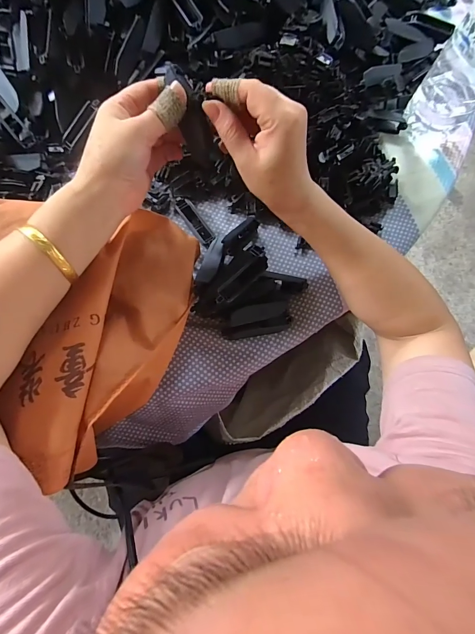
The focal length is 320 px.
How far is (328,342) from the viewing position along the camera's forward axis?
667mm

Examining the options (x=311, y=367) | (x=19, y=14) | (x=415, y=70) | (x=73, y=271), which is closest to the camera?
(x=73, y=271)

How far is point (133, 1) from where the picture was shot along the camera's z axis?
0.371 metres

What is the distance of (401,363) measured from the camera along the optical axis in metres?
0.323

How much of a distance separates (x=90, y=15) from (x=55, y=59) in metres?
0.063

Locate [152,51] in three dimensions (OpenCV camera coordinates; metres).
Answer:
(-0.100, -0.311, 0.379)

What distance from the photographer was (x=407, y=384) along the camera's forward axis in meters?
0.308

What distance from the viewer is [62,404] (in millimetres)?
251

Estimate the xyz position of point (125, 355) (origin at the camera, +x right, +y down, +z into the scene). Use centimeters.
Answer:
(-10.0, 3.4, 28.7)

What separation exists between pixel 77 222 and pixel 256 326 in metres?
0.194

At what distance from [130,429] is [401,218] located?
408 mm

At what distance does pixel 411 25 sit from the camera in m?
0.424

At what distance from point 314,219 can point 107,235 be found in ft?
0.595

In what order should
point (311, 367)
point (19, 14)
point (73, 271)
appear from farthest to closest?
point (311, 367), point (19, 14), point (73, 271)

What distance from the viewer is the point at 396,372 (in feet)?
1.059

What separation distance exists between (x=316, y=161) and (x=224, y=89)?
14.6cm

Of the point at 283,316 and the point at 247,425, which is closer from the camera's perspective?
the point at 283,316

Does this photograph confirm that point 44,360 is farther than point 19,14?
No

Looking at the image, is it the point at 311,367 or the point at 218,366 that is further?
the point at 311,367

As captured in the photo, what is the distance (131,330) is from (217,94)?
0.684 ft

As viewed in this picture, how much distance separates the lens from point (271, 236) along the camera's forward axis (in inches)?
15.09

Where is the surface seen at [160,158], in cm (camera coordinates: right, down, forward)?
(-7.3, -14.9, 30.3)

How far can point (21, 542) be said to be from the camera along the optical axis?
7.29 inches
